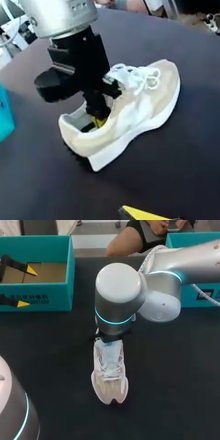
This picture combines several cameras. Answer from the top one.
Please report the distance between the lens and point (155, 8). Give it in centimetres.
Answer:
207.2 centimetres
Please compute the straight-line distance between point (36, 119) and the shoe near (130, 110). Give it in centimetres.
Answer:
33.3 centimetres
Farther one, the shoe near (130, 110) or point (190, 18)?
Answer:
point (190, 18)
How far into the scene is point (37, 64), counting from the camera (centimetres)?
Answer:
84.4 centimetres
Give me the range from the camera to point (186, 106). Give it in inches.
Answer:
16.1 inches
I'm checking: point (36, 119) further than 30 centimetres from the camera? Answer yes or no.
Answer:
yes
